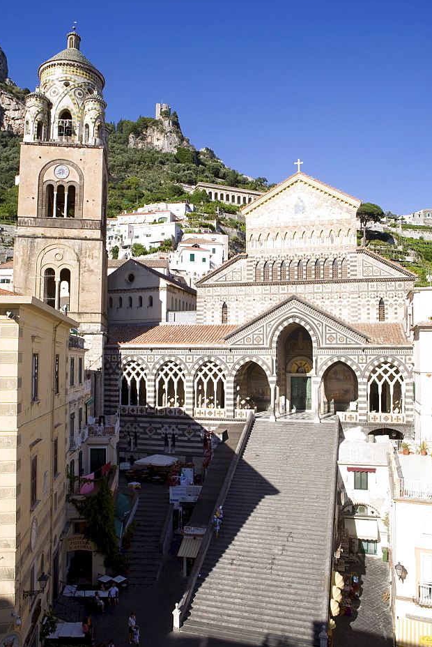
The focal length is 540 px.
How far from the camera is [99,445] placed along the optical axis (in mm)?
27164

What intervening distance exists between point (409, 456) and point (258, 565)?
28.3ft

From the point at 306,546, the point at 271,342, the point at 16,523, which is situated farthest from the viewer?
the point at 271,342

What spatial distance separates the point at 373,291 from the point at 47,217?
22006mm

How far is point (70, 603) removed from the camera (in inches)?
823

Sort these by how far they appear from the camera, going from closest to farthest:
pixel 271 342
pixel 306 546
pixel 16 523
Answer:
pixel 16 523 → pixel 306 546 → pixel 271 342

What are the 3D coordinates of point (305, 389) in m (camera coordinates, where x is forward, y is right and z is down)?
(36.25, 6.05, 4.46)

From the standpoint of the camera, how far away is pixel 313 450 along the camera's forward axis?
28.3m

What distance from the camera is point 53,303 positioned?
3532cm

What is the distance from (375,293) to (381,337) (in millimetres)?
4618

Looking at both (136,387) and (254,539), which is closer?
(254,539)

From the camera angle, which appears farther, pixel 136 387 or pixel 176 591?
pixel 136 387

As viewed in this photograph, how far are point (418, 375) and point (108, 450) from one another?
53.8 ft

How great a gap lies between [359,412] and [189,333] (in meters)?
12.3

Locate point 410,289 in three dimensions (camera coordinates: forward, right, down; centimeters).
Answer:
(3119, 1130, -196)

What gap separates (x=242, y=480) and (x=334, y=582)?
24.4 ft

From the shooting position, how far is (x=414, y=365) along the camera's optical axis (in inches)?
1155

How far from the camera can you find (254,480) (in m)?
26.3

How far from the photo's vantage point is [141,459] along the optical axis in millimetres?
32045

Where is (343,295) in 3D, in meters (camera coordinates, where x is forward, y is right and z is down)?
(36.20, 8.57, -1.90)

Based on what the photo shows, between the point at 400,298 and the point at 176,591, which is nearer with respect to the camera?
the point at 176,591

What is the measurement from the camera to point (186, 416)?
1344 inches

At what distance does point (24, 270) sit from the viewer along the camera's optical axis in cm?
3486
